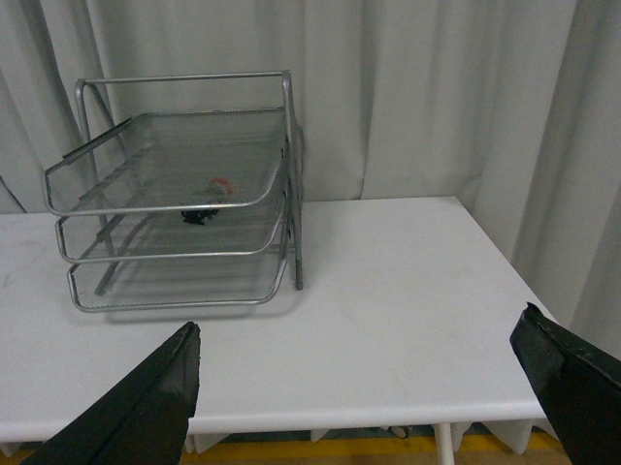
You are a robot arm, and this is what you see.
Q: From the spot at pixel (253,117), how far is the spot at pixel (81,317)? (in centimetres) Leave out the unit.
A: 39.9
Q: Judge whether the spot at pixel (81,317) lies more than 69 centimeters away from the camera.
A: no
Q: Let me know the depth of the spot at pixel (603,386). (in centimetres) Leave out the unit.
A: 7.2
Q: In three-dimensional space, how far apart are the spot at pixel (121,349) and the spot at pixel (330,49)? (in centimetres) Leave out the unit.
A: 52.2
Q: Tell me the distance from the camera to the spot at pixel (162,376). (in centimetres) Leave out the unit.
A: 7.8
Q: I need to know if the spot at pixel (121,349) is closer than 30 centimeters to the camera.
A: no
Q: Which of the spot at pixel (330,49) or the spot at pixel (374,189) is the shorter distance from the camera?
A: spot at pixel (330,49)
